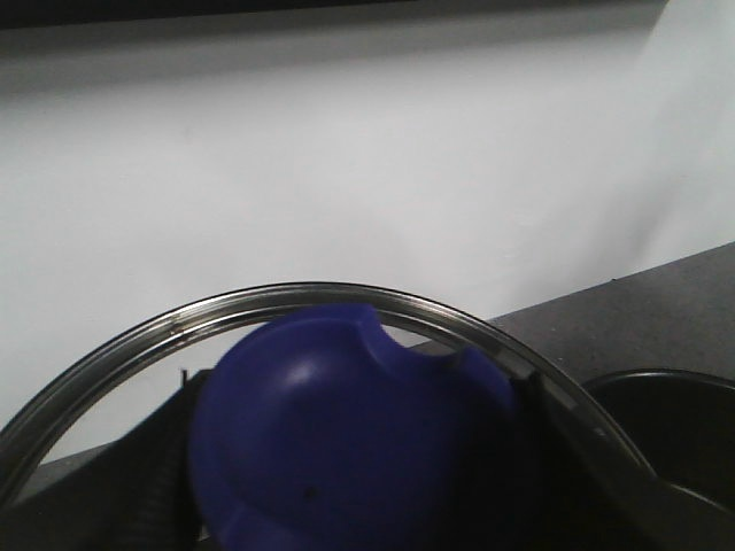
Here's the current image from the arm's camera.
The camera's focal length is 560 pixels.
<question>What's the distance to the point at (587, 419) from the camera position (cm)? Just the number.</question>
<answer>17.8</answer>
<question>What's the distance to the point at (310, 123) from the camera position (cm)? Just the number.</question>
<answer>34.7</answer>
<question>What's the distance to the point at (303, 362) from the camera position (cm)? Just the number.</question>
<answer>10.2</answer>
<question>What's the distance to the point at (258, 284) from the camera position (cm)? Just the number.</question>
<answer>39.6</answer>
